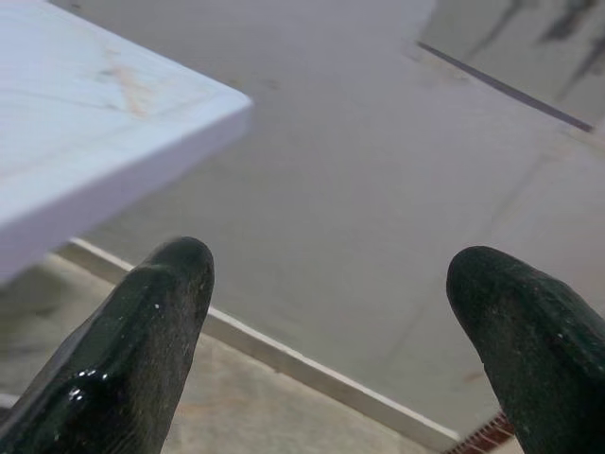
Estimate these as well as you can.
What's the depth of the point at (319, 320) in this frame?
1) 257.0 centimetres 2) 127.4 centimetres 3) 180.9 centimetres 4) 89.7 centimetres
4)
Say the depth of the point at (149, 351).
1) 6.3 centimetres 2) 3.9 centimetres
1)
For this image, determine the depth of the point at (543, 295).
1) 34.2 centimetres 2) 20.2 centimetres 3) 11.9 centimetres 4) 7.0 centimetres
4)
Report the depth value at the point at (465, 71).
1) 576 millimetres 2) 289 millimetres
1)
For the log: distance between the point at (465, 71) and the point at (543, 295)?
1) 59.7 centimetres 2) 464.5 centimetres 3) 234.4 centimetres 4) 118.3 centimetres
1)
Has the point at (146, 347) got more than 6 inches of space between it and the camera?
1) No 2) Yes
1)
